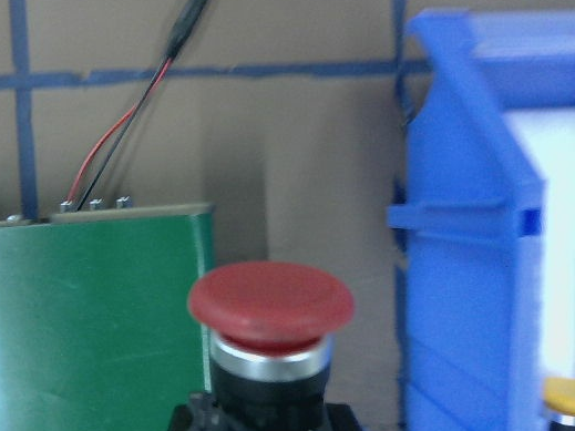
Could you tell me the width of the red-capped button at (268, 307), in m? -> About 0.042 meters, judging by the image.
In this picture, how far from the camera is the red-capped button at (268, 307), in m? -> About 0.126 meters from the camera.
